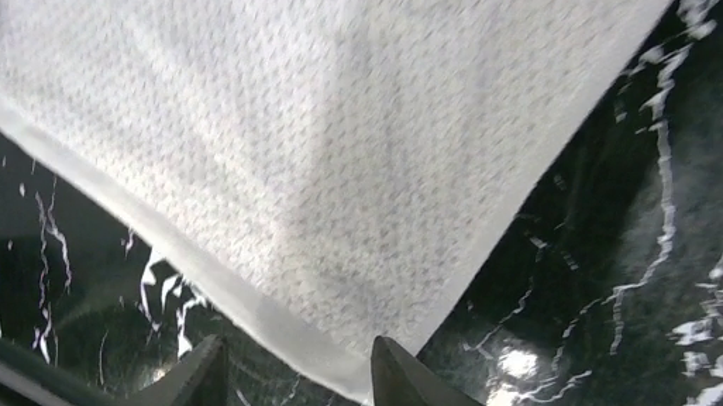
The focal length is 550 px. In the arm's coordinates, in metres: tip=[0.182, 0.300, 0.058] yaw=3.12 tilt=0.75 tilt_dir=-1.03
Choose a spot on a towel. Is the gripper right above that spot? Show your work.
Towel: at (323, 119)
Spot straight below the gripper: (362, 304)
Gap right in the picture ≈ -0.012 m
Gap up in the picture ≈ 0.061 m
Picture right, in the arm's axes = (cos(yaw), sin(yaw)) = (cos(3.12), sin(3.12)) = (-1.000, 0.022)
Picture up, in the arm's axes = (-sin(yaw), cos(yaw)) = (-0.022, -1.000)
Move = gap right * picture right + gap up * picture up = -0.012 * (-1.000, 0.022) + 0.061 * (-0.022, -1.000) = (0.011, -0.061) m
Target = tip + move = (0.182, 0.300) + (0.011, -0.061) = (0.193, 0.239) m
Distance to move = sqrt(0.011^2 + (-0.061)^2) = 0.062 m
Lined up (within 0.02 m)? 0.062 >= 0.02, so no
